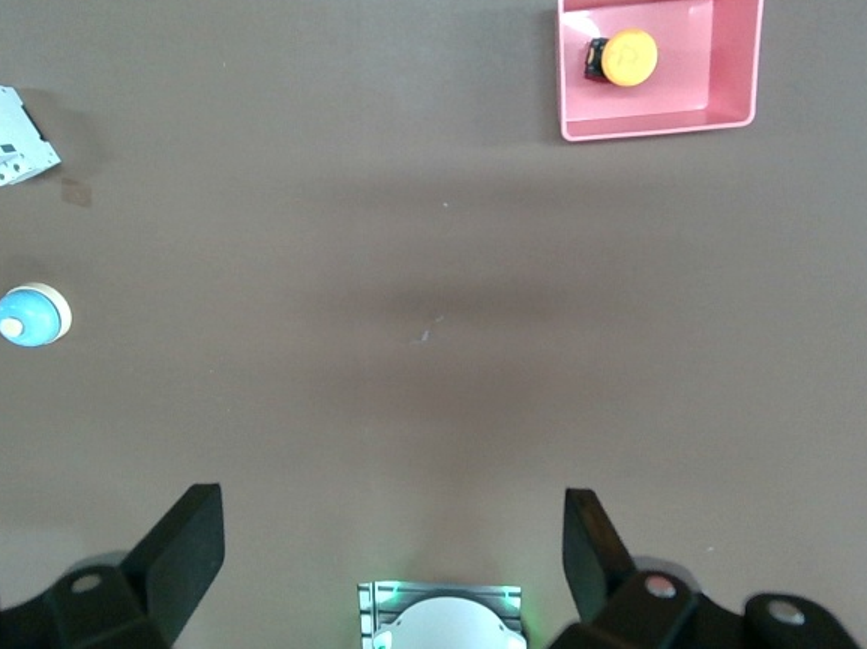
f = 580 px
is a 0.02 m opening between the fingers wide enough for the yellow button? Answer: no
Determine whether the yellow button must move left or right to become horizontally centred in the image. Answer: left
